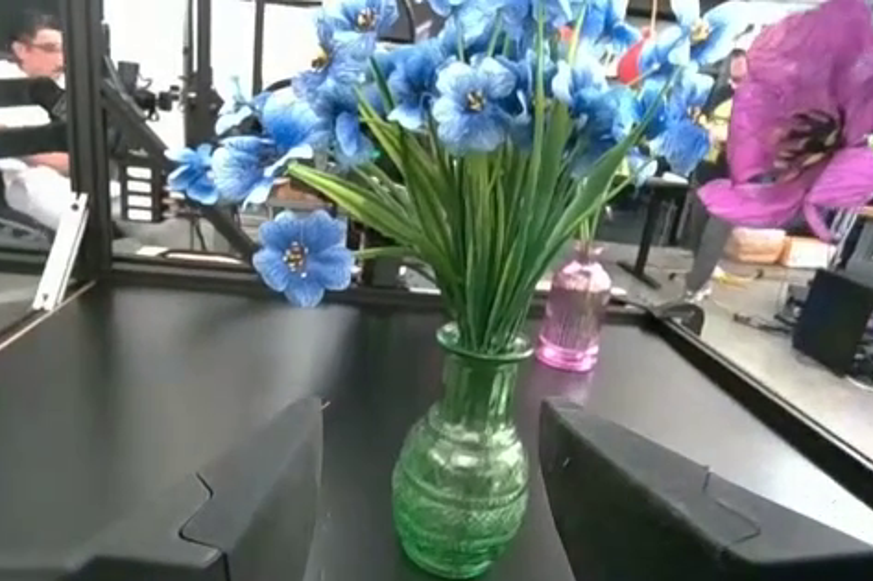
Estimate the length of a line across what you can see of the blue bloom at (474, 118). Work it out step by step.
Physical span ≈ 3.1 cm
Edge pixels: (474, 65), (474, 150)
Span in pixels = 150 − 65 = 85 px
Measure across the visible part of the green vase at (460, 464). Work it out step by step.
Physical span ≈ 12.4 cm
Edge pixels: (458, 578), (463, 351)
Span in pixels = √((463 − 458)² + (578 − 351)²) = 227 px
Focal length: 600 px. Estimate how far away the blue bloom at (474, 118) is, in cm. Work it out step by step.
Distance = focal length × physical span ÷ span in pixels = 600 × 3.1 ÷ 85 = 21.9 cm
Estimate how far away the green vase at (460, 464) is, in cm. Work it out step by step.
Distance = focal length × physical span ÷ span in pixels = 600 × 12.4 ÷ 227 = 32.8 cm
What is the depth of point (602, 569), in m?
0.083
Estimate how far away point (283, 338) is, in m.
0.637
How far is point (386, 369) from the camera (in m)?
0.590
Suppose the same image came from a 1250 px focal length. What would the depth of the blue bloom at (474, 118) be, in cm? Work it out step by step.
Distance = focal length × physical span ÷ span in pixels = 1250 × 3.1 ÷ 85 = 45.6 cm
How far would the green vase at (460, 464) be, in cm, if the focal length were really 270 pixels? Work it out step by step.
Distance = focal length × physical span ÷ span in pixels = 270 × 12.4 ÷ 227 = 14.7 cm
